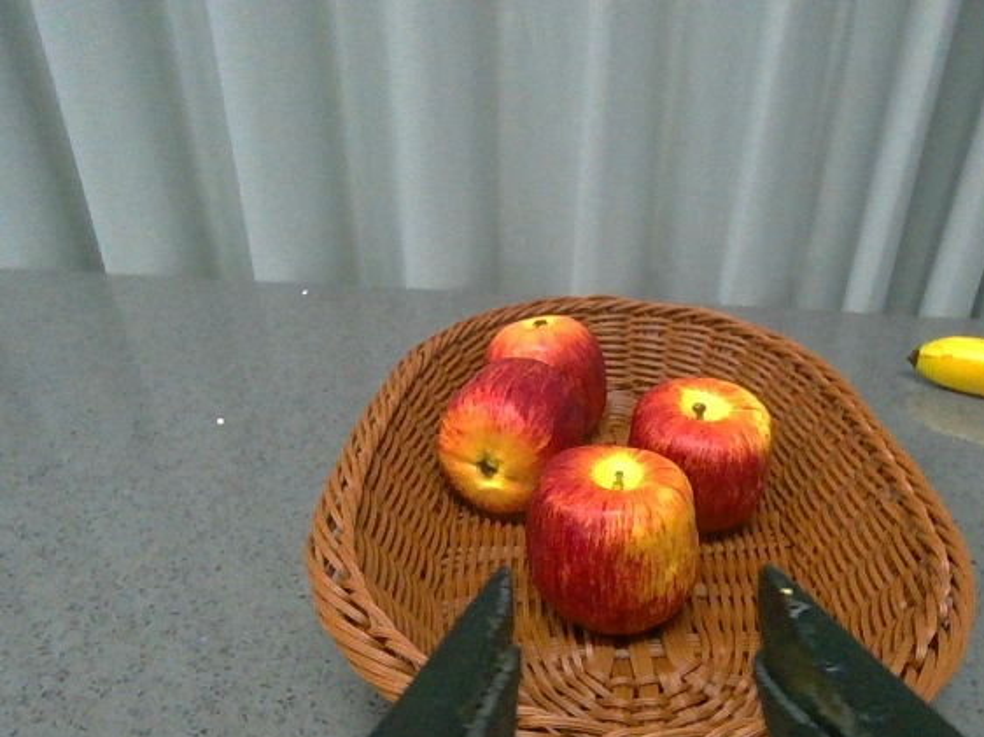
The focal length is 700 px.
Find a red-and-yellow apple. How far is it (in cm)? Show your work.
Pixel: (515, 412)
Edges: (458, 489), (555, 370)
Span in the image = √((555 - 458)² + (489 - 370)²) = 154 px
Physical span ≈ 7.3 cm
Distance from the camera = focal length × physical span / span in the image = 700 × 7.3 / 154 = 33.2 cm
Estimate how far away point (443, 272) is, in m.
0.67
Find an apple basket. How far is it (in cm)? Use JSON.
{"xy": [683, 730], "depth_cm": 17.6}
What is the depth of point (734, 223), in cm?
63.4
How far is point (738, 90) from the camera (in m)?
0.59
